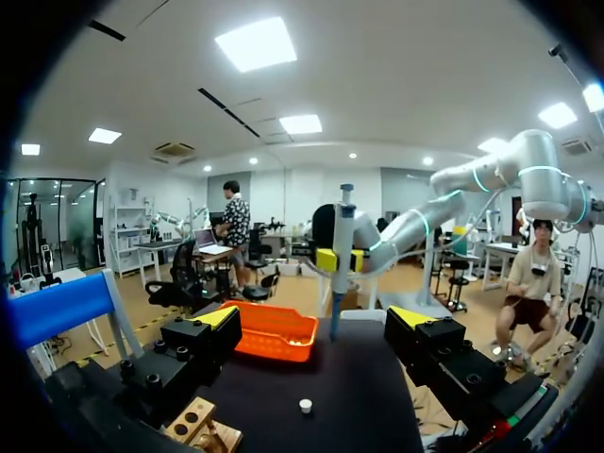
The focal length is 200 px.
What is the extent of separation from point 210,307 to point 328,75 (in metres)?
2.285

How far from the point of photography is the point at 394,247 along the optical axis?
51.0cm

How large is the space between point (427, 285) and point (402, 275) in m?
1.829

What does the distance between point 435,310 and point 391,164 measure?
3930 millimetres

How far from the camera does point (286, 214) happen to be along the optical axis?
212.63 inches

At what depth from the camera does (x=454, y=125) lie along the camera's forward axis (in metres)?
2.180

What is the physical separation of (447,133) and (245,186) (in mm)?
5346

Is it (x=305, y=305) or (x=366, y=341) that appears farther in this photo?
(x=305, y=305)

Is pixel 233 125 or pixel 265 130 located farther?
pixel 265 130

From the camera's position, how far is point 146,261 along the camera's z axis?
3.526 m

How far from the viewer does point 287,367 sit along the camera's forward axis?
0.408 meters

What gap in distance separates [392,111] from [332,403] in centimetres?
309.4

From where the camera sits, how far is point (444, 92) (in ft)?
4.935

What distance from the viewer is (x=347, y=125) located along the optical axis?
2.887 meters

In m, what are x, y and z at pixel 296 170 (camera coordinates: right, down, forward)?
(-0.396, -1.779, 5.208)

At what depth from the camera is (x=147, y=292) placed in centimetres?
118.0

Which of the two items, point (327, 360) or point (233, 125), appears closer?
point (327, 360)

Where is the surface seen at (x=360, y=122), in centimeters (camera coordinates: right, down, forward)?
(78.9, -181.9, 275.8)

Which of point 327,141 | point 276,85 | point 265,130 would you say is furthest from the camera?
point 327,141

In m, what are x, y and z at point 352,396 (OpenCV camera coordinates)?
(0.084, 0.330, 0.307)

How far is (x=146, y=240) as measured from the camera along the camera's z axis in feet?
11.769

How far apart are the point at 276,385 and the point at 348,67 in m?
2.353

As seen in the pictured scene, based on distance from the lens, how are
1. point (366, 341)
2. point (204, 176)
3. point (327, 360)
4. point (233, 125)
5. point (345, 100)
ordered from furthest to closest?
1. point (204, 176)
2. point (233, 125)
3. point (345, 100)
4. point (366, 341)
5. point (327, 360)
